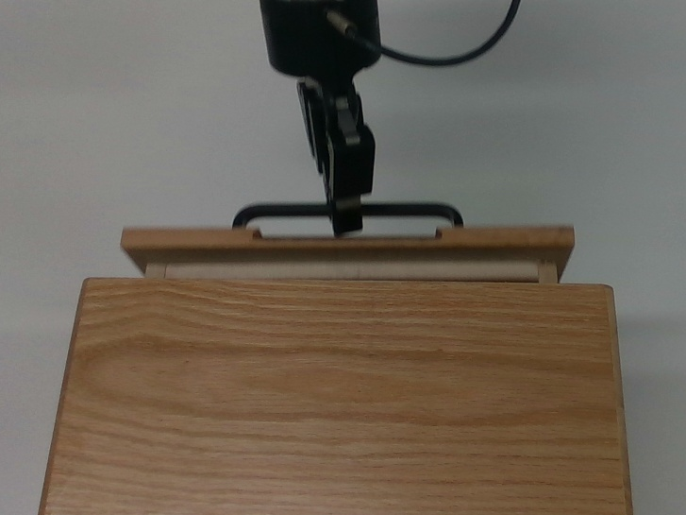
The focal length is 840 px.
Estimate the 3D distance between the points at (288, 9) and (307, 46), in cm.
2.4
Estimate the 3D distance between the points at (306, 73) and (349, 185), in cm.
8.1
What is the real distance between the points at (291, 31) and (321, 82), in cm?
3.8
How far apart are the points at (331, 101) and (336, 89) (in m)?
0.008
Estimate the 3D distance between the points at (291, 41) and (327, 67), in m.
0.027
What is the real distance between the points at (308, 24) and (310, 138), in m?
0.102
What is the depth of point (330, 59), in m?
0.523
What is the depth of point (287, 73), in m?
0.534
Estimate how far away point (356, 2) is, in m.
0.516
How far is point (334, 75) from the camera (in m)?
0.528
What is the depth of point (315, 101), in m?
0.555
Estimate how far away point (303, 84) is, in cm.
61.9
